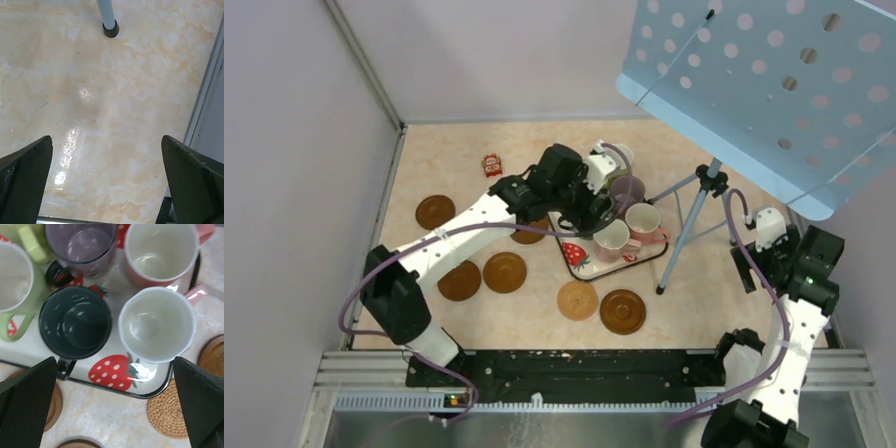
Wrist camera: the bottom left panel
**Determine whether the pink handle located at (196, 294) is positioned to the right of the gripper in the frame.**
yes

